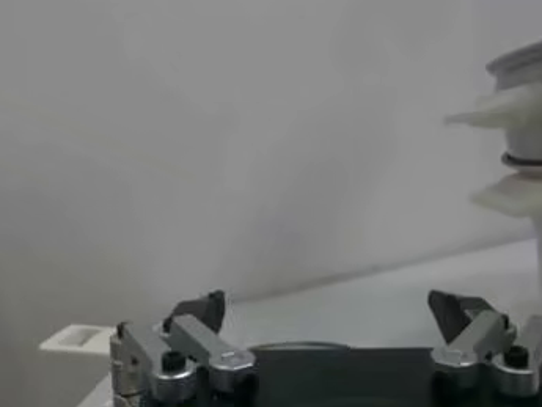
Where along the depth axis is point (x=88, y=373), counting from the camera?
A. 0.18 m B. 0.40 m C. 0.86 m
C. 0.86 m
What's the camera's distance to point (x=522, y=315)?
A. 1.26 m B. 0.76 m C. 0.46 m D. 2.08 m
C. 0.46 m
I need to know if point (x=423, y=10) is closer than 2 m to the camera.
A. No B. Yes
B. Yes
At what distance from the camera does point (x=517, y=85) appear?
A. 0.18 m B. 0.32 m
B. 0.32 m
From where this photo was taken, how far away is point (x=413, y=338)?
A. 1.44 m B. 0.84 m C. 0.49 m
C. 0.49 m
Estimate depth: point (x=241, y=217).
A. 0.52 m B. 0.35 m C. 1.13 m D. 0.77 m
D. 0.77 m
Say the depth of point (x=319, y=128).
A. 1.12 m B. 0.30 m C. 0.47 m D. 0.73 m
D. 0.73 m
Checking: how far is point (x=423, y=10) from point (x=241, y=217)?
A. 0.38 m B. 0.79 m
A. 0.38 m
